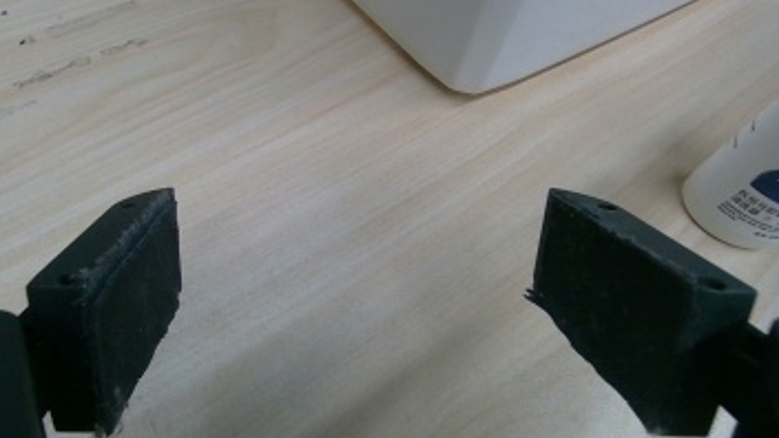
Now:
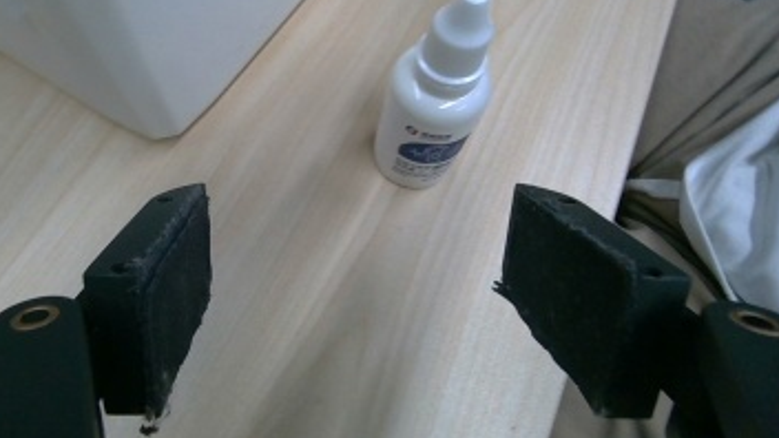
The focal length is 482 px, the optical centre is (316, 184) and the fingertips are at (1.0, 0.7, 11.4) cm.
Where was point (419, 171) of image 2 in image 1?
[764, 217]
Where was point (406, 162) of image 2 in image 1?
[754, 199]
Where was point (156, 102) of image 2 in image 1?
[490, 51]
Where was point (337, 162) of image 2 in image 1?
[633, 185]
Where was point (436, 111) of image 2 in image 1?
out of view
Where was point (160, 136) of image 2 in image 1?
[460, 88]
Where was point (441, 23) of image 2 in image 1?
out of view
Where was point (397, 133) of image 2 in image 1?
[762, 159]
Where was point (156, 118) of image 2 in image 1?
[476, 66]
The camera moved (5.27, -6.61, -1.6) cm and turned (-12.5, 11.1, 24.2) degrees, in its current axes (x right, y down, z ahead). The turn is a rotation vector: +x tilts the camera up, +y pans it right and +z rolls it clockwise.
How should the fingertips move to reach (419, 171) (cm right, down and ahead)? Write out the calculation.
Same point in image 1: (764, 217)
Lens distortion: small
Corrected for the turn = (764, 217) rotated by (12.5, -11.1, -24.2) degrees = (589, -35)
Shift in y = -35 - 171 = -206 px
Pixels from centre = -35 - 184 = -219 px
Depth = (focal length · move down - pixels from centre · move ahead) / shift = (482 · (-6.61) - (-219) · (-1.6)) / (-206) = (-3186.02 - 350.4) / (-206) = -3536.42 / (-206) = 17.2 cm
Right of the camera = (x - centre x) · depth / focal length = (419 - 316) · 17.2 / 482 = 3.7 cm
Down from the camera = (y - centre y) · depth / focal length = (171 - 184) · 17.2 / 482 = -0.5 cm
From the fingertips = (right, down, depth) - fingertips = (3.7, -0.5, 17.2) - (1.0, 0.7, 11.4) = (2.7, -1.2, 5.8) cm
Is that point where the fingertips would close? no
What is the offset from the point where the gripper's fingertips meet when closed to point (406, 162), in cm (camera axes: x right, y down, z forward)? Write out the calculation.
Same point in image 1: (754, 199)
Lens distortion: small
Corrected for the turn = (754, 199) rotated by (12.5, -11.1, -24.2) degrees = (578, -48)
Shift in y = -48 - 162 = -210 px
Pixels from centre = -48 - 184 = -232 px
Depth = (focal length · move down - pixels from centre · move ahead) / shift = (482 · (-6.61) - (-232) · (-1.6)) / (-210) = (-3186.02 - 371.2) / (-210) = -3557.22 / (-210) = 16.9 cm
Right of the camera = (x - centre x) · depth / focal length = (406 - 316) · 16.9 / 482 = 3.2 cm
Down from the camera = (y - centre y) · depth / focal length = (162 - 184) · 16.9 / 482 = -0.8 cm
From the fingertips = (right, down, depth) - fingertips = (3.2, -0.8, 16.9) - (1.0, 0.7, 11.4) = (2.2, -1.5, 5.5) cm
Is that point where the fingertips would close? no
